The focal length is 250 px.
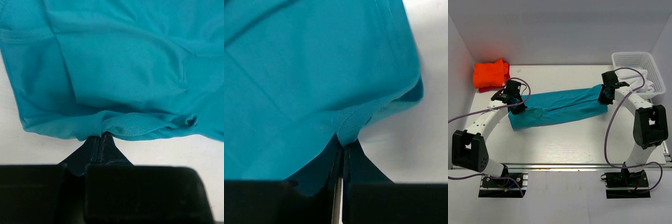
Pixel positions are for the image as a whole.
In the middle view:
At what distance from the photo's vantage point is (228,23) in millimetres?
213

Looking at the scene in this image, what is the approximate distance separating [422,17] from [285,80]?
125 millimetres

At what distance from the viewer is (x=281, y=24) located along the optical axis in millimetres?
204

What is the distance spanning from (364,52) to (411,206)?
0.17 metres

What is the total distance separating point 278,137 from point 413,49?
151 mm

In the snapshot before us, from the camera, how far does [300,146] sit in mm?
240

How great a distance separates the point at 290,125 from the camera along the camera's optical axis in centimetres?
23.9

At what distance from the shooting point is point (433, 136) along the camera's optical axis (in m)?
0.20

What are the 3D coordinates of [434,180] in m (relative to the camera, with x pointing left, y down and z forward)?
(-0.090, 0.063, 0.219)

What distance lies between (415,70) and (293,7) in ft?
0.35

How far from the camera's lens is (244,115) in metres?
0.25

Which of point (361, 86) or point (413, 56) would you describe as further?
point (361, 86)

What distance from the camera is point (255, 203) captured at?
0.03m

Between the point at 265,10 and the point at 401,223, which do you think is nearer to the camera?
the point at 401,223

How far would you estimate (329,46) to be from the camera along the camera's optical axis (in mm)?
199

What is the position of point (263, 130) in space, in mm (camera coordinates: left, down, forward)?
(72, 19, 252)

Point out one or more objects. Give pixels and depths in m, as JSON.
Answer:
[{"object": "teal cloth", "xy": [268, 51], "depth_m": 0.217}]

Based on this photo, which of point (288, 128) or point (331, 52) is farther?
point (288, 128)
